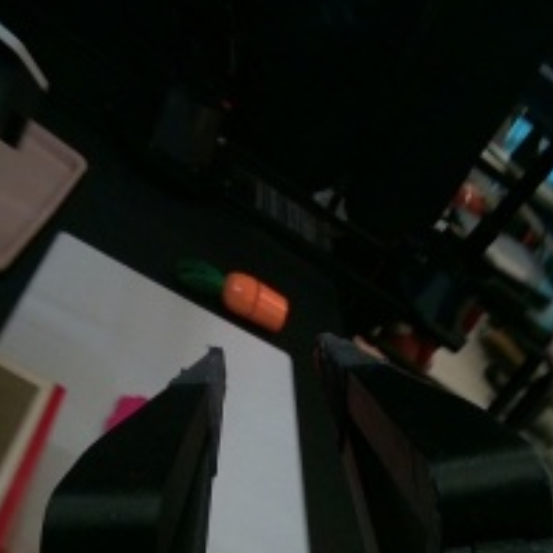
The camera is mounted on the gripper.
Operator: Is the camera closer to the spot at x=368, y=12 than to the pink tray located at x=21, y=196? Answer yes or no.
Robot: No.
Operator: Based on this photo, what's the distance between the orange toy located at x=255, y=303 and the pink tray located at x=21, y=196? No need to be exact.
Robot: About 26 centimeters.
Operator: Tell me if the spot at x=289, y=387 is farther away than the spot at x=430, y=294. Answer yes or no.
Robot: No.
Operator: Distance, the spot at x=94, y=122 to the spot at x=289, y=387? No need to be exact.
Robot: About 40 centimeters.
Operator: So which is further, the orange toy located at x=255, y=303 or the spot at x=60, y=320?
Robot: The orange toy located at x=255, y=303.
